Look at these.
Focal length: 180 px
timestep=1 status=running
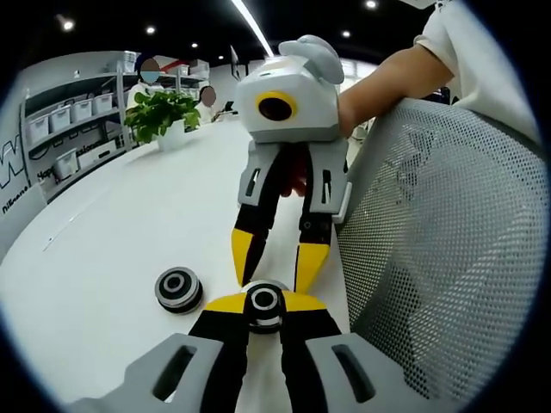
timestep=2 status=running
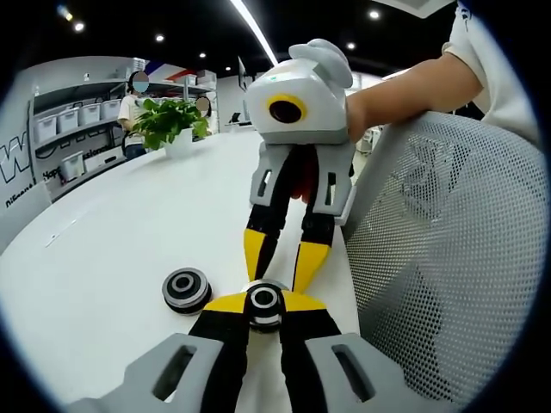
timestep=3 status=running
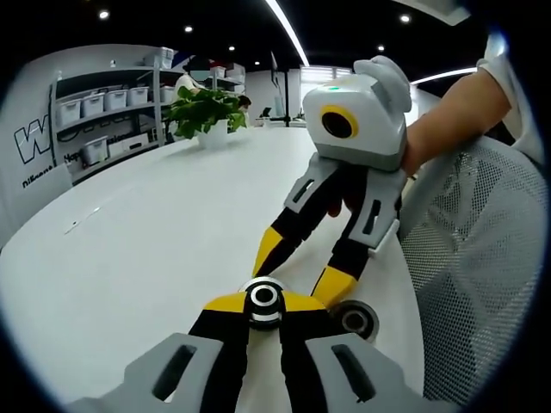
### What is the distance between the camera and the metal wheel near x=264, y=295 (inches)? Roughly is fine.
5 inches

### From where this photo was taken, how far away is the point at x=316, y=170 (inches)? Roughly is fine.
6 inches

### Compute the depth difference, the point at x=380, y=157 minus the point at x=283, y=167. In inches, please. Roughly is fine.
-14 inches

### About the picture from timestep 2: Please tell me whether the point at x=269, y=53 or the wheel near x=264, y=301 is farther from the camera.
the point at x=269, y=53

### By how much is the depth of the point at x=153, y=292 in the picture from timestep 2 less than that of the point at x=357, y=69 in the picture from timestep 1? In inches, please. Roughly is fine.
145 inches

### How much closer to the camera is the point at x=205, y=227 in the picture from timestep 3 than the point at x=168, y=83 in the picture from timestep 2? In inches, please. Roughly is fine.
75 inches

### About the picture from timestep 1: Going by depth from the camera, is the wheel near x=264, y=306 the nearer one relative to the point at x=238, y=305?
no

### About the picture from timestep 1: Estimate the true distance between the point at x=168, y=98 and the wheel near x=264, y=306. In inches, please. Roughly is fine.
33 inches

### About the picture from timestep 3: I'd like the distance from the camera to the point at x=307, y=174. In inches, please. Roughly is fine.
7 inches

